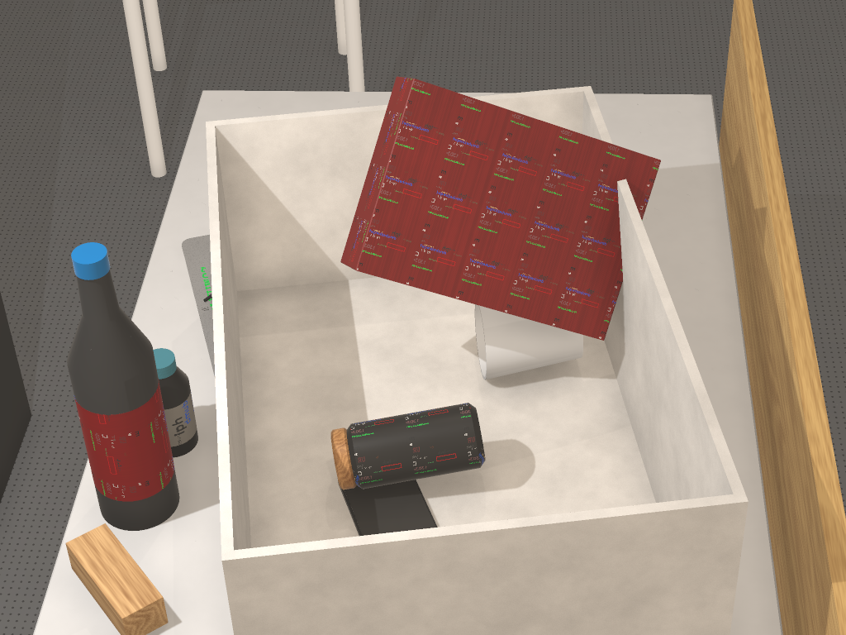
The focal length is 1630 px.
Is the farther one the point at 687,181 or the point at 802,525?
the point at 687,181

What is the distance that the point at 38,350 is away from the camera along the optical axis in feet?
8.773

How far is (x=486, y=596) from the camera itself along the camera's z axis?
127.6 centimetres

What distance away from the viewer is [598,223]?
1570mm

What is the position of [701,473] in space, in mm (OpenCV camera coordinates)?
(229, 128, 1345)

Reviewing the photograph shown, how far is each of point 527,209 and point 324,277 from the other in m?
0.339

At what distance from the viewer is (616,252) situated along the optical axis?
158.2 centimetres

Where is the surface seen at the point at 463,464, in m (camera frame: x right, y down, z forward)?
(0.038, 0.137, 1.524)

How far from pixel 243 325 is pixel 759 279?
21.79 inches

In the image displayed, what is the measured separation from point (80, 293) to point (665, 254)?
0.721 m

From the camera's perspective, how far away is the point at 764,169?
1.721 m

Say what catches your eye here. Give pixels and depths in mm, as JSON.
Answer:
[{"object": "bottle", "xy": [119, 403], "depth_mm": 1437}, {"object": "box", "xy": [496, 208], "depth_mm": 1535}]

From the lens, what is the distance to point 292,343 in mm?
1734

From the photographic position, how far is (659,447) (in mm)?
1499

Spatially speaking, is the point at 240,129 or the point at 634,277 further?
the point at 240,129

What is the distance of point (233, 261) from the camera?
1.778m

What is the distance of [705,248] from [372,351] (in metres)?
0.408

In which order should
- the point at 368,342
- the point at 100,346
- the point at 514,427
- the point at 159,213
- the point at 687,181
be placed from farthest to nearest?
1. the point at 159,213
2. the point at 687,181
3. the point at 368,342
4. the point at 514,427
5. the point at 100,346
